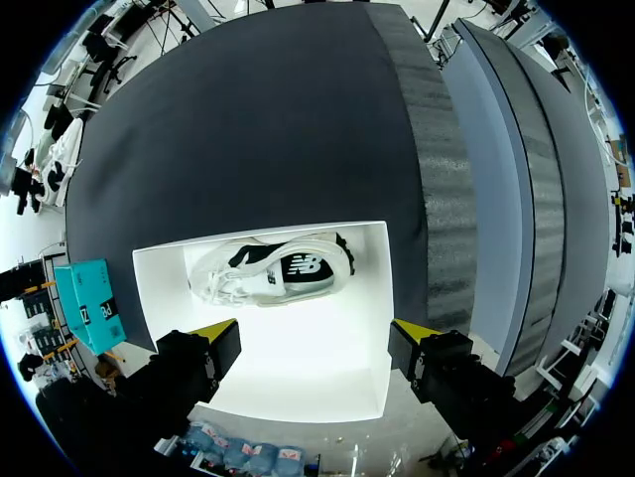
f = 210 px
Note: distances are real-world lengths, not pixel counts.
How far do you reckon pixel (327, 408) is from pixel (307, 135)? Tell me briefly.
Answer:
Straight line: 19.0in.
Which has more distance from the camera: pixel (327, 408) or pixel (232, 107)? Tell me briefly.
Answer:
Pixel (232, 107).
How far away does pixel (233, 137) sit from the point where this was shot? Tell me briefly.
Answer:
About 13.9in from the camera.
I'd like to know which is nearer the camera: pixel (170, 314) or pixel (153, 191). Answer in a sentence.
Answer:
That would be pixel (170, 314).
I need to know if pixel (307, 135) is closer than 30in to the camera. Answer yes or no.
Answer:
yes
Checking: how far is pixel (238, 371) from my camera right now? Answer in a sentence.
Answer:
The depth is 15.4in.
